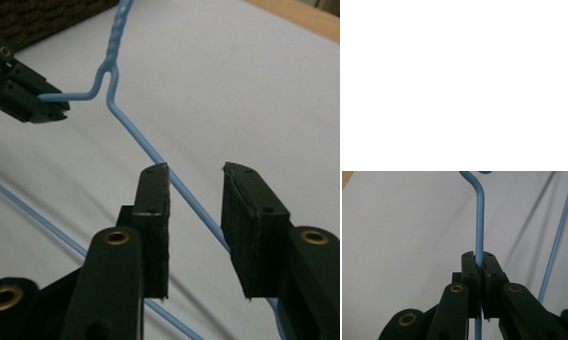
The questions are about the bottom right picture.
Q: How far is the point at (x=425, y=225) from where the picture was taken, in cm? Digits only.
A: 20.9
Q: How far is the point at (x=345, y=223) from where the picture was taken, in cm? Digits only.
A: 26.8
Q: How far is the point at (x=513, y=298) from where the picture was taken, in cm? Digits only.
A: 6.5
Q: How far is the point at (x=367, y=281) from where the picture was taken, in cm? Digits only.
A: 22.2
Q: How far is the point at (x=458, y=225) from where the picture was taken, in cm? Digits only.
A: 19.2
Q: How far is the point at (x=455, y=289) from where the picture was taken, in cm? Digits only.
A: 7.4
